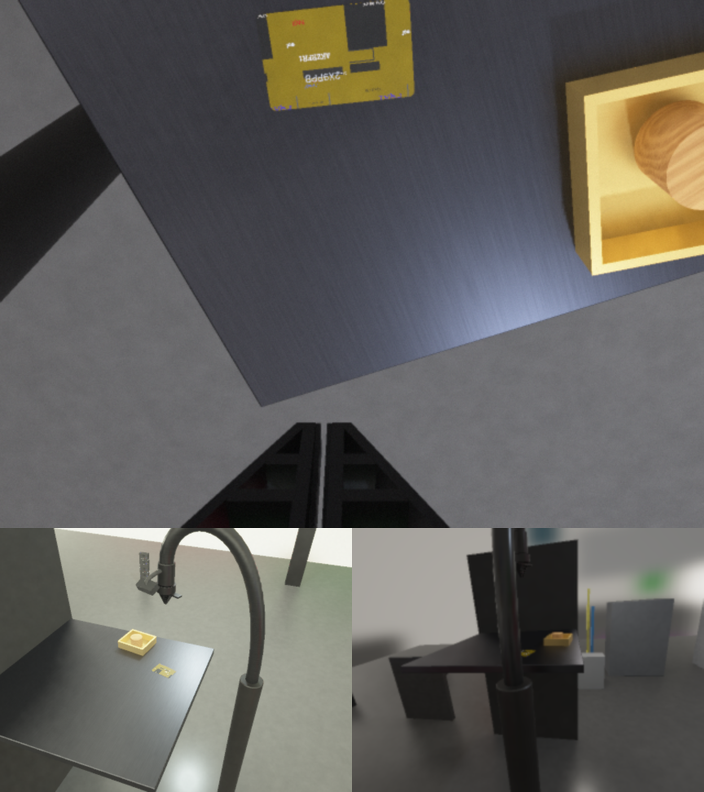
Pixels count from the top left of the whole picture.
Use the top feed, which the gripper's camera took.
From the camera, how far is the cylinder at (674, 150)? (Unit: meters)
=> 0.334 meters
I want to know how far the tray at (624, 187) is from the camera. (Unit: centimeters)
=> 39.1 centimeters
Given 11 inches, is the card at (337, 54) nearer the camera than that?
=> No
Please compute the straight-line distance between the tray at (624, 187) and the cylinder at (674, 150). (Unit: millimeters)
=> 58 millimeters
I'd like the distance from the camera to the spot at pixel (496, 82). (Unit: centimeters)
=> 36.2 centimeters
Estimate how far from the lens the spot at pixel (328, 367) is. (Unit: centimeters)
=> 46.2 centimeters
